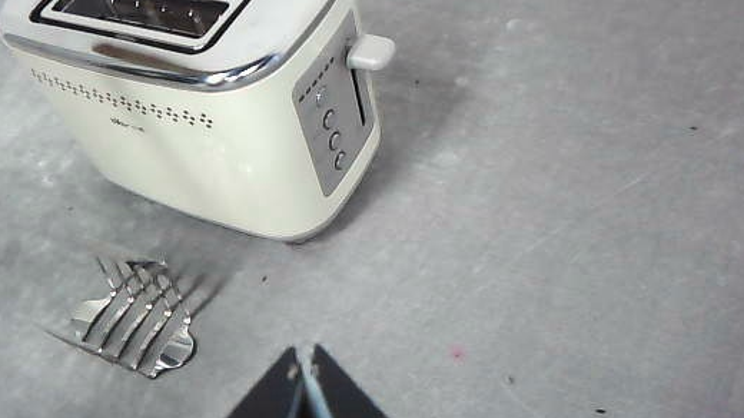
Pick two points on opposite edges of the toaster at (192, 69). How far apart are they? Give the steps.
Physical size ≈ 26.7 cm
Edges: (2, 38), (373, 99)
Apparent size = √((373 − 2)² + (99 − 38)²) = 376 px
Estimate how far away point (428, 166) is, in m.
0.52
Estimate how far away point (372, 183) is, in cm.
52.7
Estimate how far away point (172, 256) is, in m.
0.53
